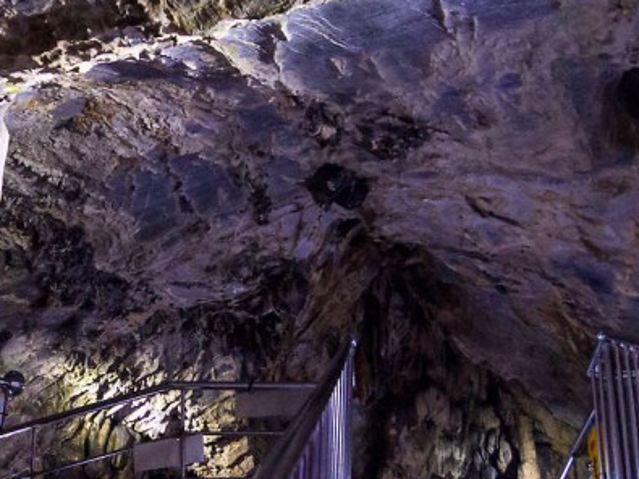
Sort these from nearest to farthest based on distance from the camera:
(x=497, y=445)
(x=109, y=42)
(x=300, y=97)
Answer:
(x=109, y=42)
(x=300, y=97)
(x=497, y=445)

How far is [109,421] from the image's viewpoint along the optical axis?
13.5 m

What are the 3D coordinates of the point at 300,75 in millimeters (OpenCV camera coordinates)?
(-165, -1300, 7785)

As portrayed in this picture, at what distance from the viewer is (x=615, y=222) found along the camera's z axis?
9211 mm

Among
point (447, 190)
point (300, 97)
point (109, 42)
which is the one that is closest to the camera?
point (109, 42)

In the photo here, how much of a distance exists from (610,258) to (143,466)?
490 centimetres

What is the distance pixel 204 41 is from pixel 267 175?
2766 millimetres

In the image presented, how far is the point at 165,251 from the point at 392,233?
2812 millimetres

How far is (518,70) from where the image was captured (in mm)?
7624

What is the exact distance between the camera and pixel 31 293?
10.4 m

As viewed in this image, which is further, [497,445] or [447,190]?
[497,445]

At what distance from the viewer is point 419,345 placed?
15.0 metres

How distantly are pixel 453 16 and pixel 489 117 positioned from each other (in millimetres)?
1485

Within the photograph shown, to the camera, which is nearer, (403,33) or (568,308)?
(403,33)

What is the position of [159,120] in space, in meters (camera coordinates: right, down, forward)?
(-1.40, -1.04, 8.43)

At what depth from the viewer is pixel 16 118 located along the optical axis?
26.6ft

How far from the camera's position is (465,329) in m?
14.3

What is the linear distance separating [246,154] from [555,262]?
11.6ft

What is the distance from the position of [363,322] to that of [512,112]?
254 inches

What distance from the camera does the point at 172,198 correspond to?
9.70 m

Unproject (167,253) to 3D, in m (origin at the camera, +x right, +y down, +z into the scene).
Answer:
(-1.69, 0.15, 10.69)

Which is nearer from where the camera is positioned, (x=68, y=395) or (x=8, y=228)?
(x=8, y=228)

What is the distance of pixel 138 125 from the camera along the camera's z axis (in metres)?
8.48
